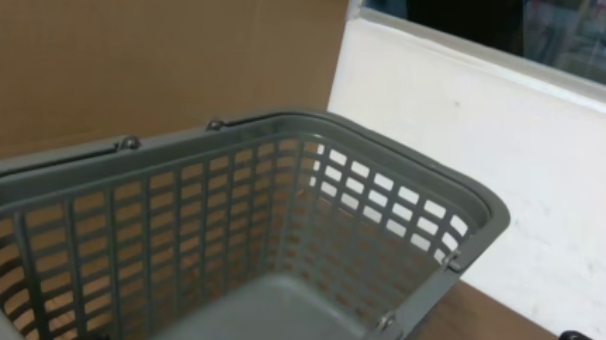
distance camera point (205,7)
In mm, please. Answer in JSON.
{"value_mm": 592}
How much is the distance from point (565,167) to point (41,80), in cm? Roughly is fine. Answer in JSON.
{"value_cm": 67}
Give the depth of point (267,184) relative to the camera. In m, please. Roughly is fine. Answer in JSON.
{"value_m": 0.59}
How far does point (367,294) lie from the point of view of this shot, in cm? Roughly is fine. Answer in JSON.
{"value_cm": 58}
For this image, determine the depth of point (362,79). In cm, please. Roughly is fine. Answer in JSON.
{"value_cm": 84}
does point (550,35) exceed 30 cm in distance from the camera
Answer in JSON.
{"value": true}
